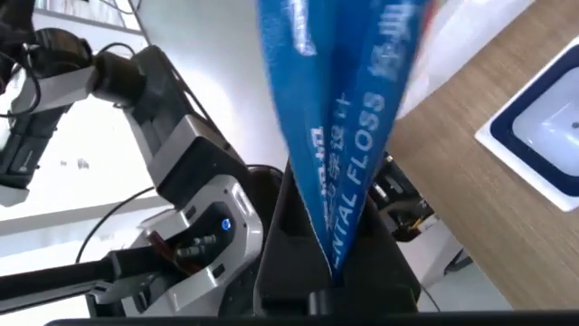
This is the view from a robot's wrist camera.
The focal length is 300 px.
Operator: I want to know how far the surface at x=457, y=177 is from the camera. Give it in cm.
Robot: 30.2 cm
